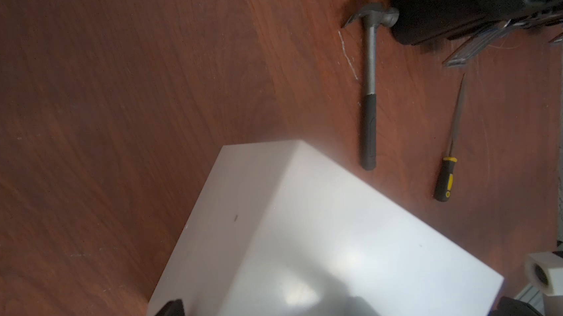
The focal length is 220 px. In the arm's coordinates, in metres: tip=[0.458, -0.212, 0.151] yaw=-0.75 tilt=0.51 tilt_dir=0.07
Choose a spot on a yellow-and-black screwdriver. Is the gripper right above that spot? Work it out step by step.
Yellow-and-black screwdriver: at (444, 180)
Where the gripper would land: (267, 303)
Offset right in the image ~ 0.324 m
Offset up in the image ~ 0.023 m
Image right, in the arm's axes = (cos(yaw), sin(yaw)) = (cos(-0.75), sin(-0.75)) = (0.732, -0.682)
Image up, in the arm's axes = (-sin(yaw), cos(yaw)) = (0.682, 0.732)
Move = offset right * image right + offset up * image up = 0.324 * (0.732, -0.682) + 0.023 * (0.682, 0.732) = (0.253, -0.204) m
Goal = tip + move = (0.458, -0.212) + (0.253, -0.204) = (0.711, -0.416) m
Length of the move = sqrt(0.253**2 + (-0.204)**2) = 0.325 m
Lined up (within 0.02 m)? 0.325 >= 0.02, so no
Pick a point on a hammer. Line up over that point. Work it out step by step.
Hammer: at (374, 16)
Where the gripper would land: (267, 303)
Offset right in the image ~ 0.166 m
Offset up in the image ~ 0.197 m
Image right, in the arm's axes = (cos(yaw), sin(yaw)) = (cos(-0.75), sin(-0.75)) = (0.732, -0.682)
Image up, in the arm's axes = (-sin(yaw), cos(yaw)) = (0.682, 0.732)
Move = offset right * image right + offset up * image up = 0.166 * (0.732, -0.682) + 0.197 * (0.682, 0.732) = (0.256, 0.031) m
Goal = tip + move = (0.458, -0.212) + (0.256, 0.031) = (0.714, -0.181) m
Length of the move = sqrt(0.256**2 + 0.031**2) = 0.258 m
Lined up before the move (within 0.02 m)? 0.258 >= 0.02, so no
